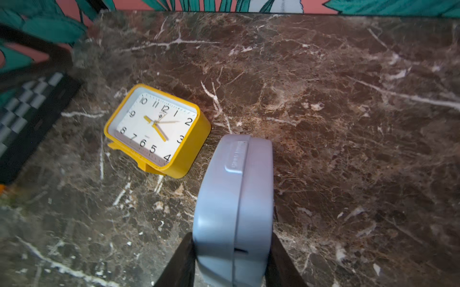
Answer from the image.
what depth is the grey alarm located at (231, 211) at
Along the camera's viewing axis, the grey alarm located at (231, 211) is 0.074 meters out.

what depth is the point at (371, 256) at
Along the camera's viewing axis, the point at (371, 256) is 0.158 meters out.

what depth is the point at (253, 147) at
Along the camera's viewing axis, the point at (253, 147) is 0.101 meters out.

what depth is the point at (282, 127) at
Along the camera's viewing axis, the point at (282, 127) is 0.226 meters out.

